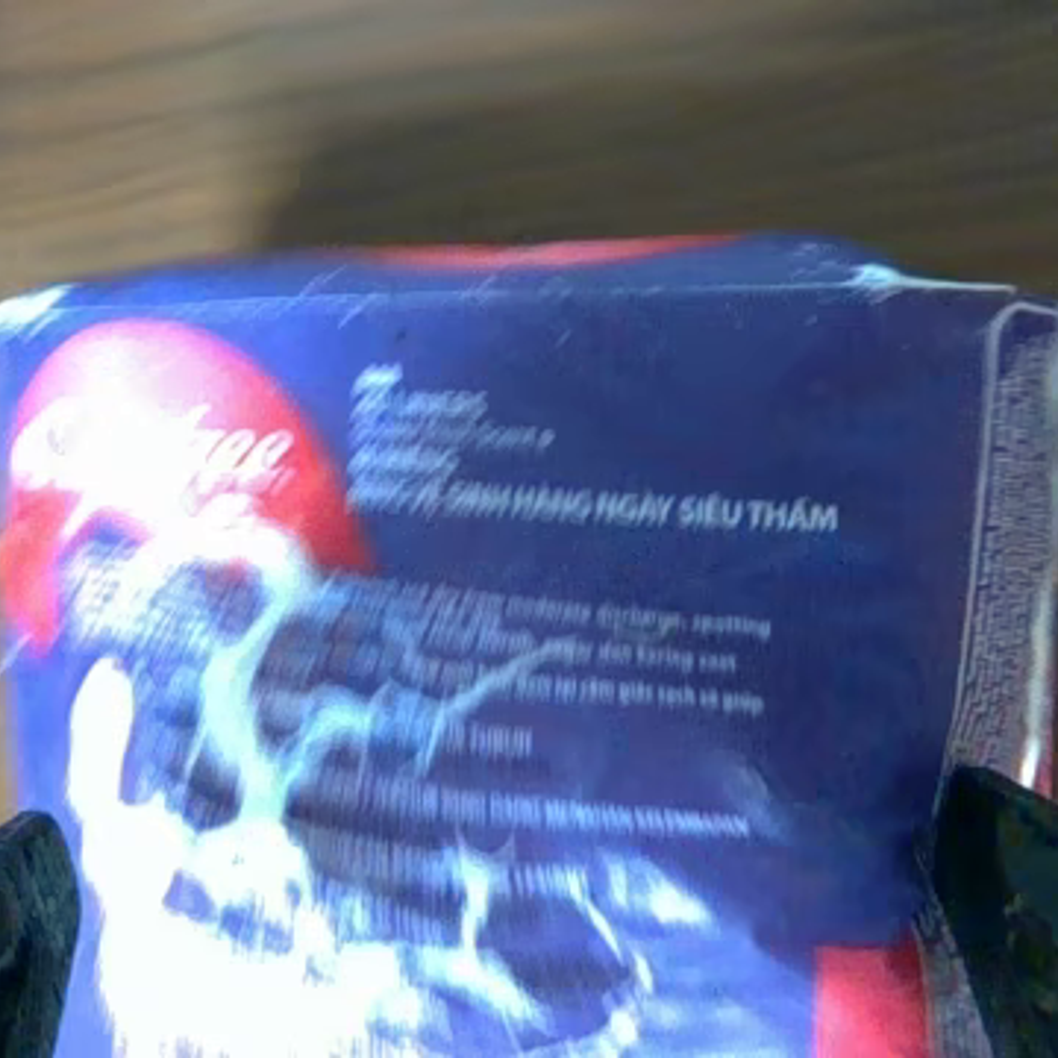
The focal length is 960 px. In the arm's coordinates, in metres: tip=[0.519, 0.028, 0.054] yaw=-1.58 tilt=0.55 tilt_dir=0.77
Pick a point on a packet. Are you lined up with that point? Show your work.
Packet: pixel (530, 545)
Where the gripper would land: (486, 866)
Gap right in the image ~ 0.005 m
Gap up in the image ~ 0.033 m
Image right, in the arm's axes = (cos(yaw), sin(yaw)) = (cos(-1.58), sin(-1.58)) = (-0.009, -1.000)
Image up, in the arm's axes = (-sin(yaw), cos(yaw)) = (1.000, -0.009)
Move = gap right * image right + gap up * image up = 0.005 * (-0.009, -1.000) + 0.033 * (1.000, -0.009) = (0.033, -0.005) m
New position = tip + move = (0.519, 0.028) + (0.033, -0.005) = (0.552, 0.023) m
Distance to move = sqrt(0.033**2 + (-0.005)**2) = 0.033 m
Lined up (within 0.02 m)? 0.033 >= 0.02, so no
